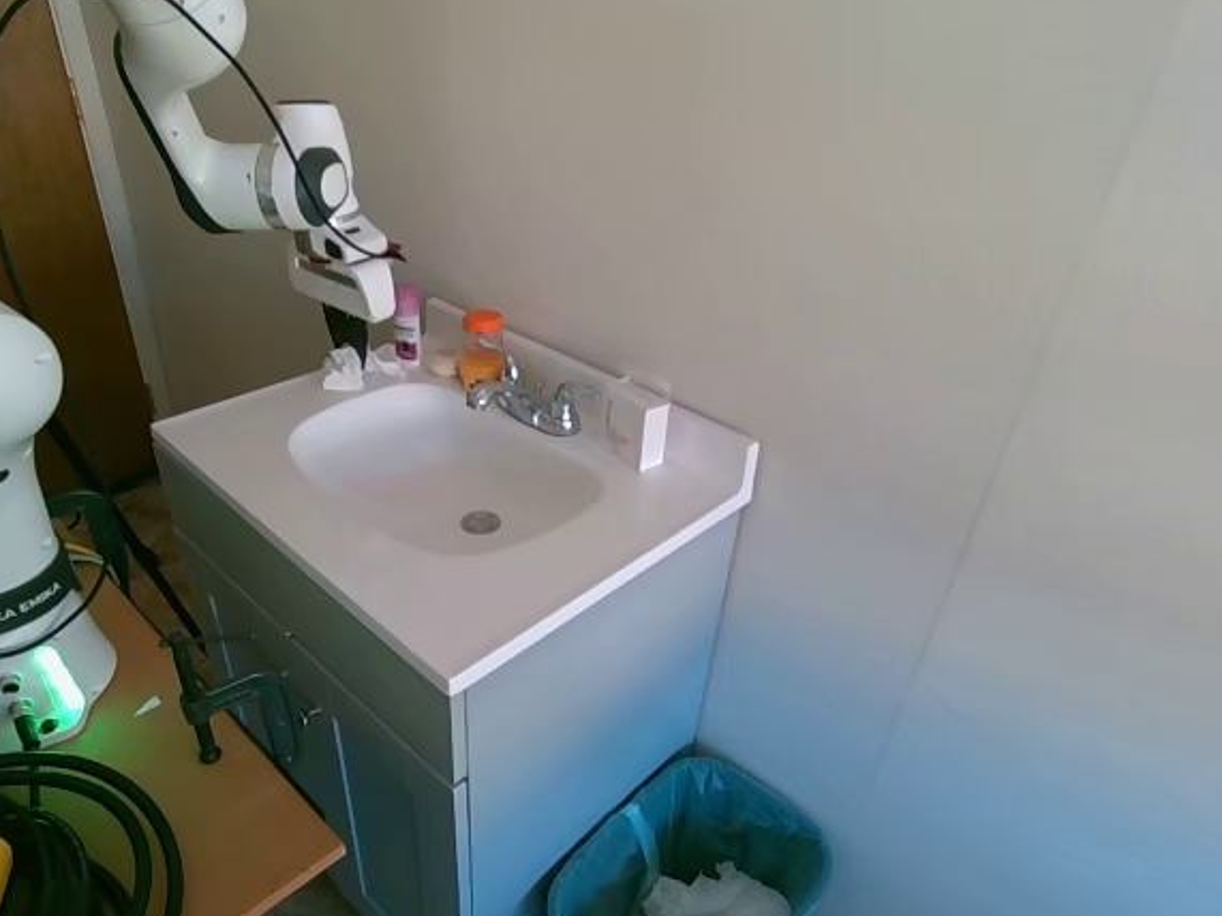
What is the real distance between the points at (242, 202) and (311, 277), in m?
0.200
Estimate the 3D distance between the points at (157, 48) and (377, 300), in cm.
37.6
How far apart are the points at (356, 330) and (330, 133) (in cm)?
24.9
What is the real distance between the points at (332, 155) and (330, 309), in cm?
23.5
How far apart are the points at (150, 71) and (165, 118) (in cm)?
7.8
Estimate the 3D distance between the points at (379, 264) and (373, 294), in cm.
3.9
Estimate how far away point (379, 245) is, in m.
1.047
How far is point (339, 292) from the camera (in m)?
1.098
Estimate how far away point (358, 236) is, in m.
1.042
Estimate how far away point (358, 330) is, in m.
1.138
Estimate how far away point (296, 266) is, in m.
1.152
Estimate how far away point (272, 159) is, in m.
0.923
